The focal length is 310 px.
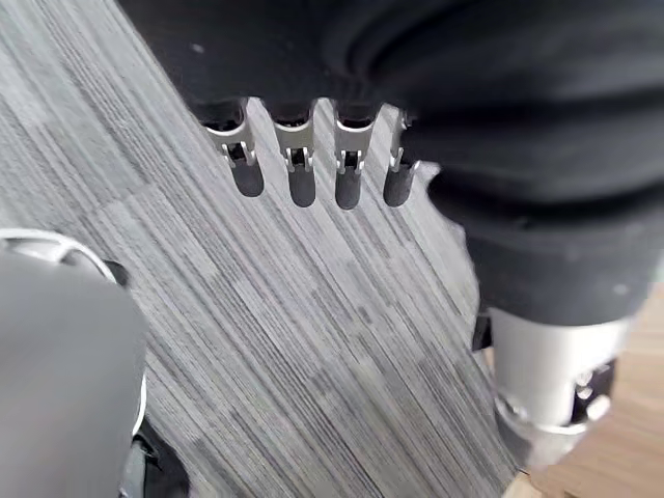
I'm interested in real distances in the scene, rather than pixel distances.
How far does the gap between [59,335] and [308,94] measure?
174mm

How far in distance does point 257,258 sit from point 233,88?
547 mm

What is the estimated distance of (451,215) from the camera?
5.3 centimetres

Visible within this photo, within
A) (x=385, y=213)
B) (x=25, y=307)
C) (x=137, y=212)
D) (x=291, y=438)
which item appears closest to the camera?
(x=25, y=307)

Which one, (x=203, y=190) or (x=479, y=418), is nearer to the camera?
(x=203, y=190)

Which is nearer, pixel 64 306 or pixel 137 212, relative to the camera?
pixel 64 306

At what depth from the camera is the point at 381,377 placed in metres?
0.68

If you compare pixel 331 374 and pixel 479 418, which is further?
pixel 479 418

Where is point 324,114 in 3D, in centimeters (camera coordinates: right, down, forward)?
(-3.7, -31.0, 68.2)

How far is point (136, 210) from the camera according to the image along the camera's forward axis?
1.678ft

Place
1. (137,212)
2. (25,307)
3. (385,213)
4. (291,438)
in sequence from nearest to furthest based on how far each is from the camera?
(25,307) → (137,212) → (291,438) → (385,213)

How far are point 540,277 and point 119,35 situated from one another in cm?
72.1

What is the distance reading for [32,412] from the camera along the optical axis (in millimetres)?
126

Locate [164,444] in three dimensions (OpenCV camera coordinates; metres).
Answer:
(-0.283, 0.299, 0.505)

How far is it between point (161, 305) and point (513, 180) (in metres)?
0.58

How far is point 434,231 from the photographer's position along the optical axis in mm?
786

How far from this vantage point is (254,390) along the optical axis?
1.866 feet

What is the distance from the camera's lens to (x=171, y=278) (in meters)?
0.53

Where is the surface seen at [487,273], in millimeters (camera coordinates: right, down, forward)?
(29, 3, 64)

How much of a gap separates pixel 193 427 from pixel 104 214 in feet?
1.22

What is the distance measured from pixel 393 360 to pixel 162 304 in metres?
0.47

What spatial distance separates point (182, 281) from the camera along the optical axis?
0.53 meters

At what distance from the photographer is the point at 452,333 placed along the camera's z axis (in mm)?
781
